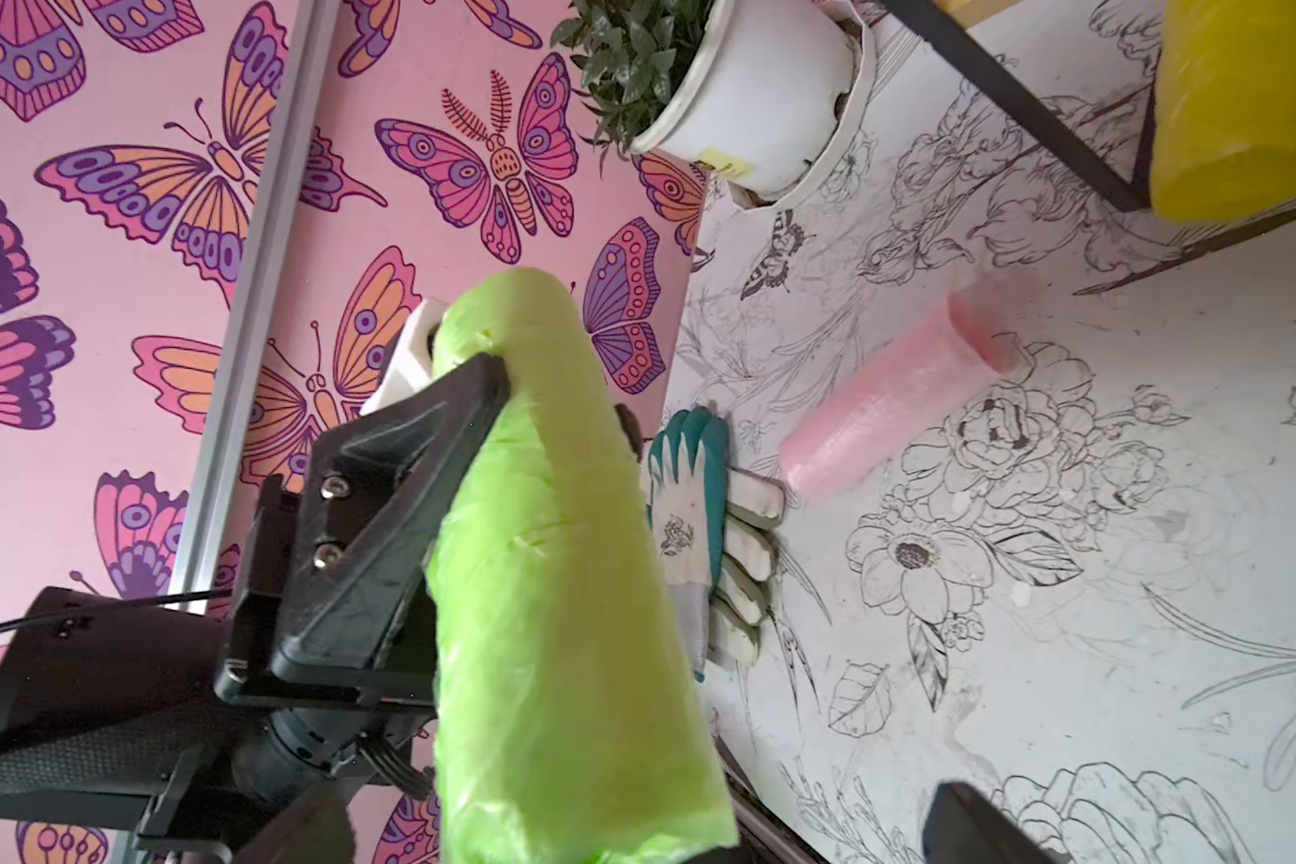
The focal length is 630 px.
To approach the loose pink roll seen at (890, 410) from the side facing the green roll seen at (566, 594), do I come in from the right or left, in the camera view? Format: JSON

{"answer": "left"}

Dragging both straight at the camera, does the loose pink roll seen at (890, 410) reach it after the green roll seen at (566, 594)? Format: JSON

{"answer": "yes"}

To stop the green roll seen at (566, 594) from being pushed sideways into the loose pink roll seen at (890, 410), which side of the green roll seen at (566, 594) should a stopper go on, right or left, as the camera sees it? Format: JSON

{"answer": "right"}

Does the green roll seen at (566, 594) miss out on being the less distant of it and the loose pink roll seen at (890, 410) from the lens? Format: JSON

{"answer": "no"}

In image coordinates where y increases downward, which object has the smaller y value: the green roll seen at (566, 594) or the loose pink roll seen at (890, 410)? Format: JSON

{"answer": "the loose pink roll"}

